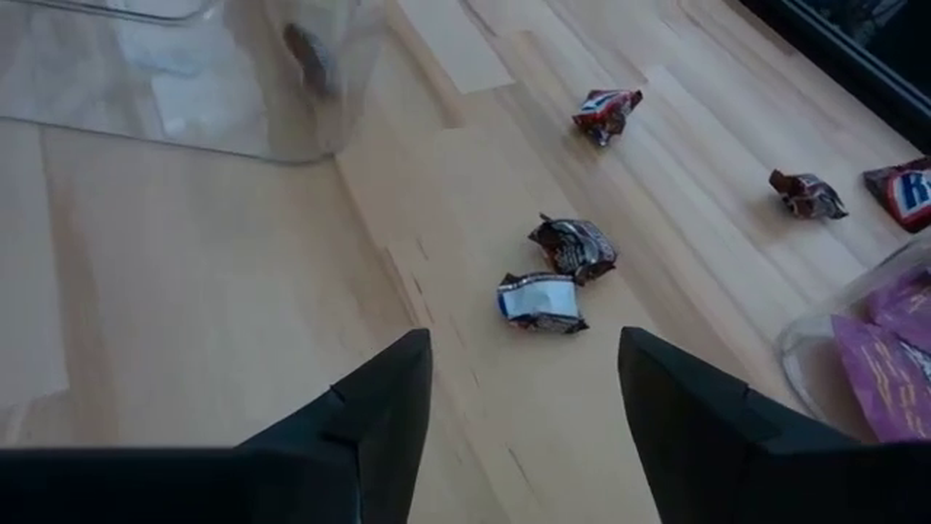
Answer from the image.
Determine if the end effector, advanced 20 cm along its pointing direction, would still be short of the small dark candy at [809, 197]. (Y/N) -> N
